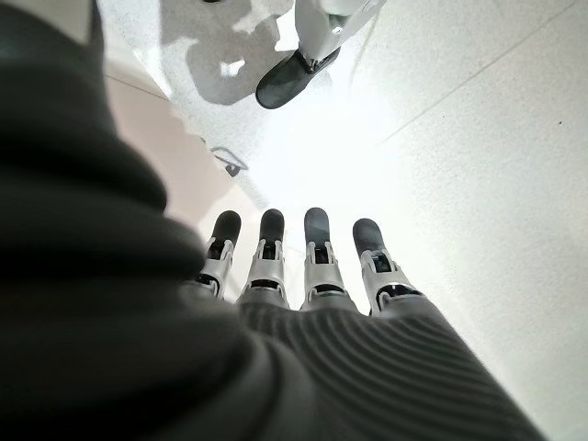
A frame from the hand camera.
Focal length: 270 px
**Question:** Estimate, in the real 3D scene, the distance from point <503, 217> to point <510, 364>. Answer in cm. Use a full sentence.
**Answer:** Going straight from point <503, 217> to point <510, 364> covers 38.6 cm.

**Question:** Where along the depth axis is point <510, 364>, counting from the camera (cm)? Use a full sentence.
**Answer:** Point <510, 364> is at a depth of 67.3 cm.

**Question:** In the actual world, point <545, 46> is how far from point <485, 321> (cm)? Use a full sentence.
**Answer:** Point <545, 46> and point <485, 321> sit about 59.7 cm from each other.

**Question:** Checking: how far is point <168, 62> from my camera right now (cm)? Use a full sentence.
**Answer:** From the viewpoint of this photo, point <168, 62> is 51.4 cm away.

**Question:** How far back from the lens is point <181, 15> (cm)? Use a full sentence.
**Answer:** Point <181, 15> lies at roughly 49.8 cm from the camera.

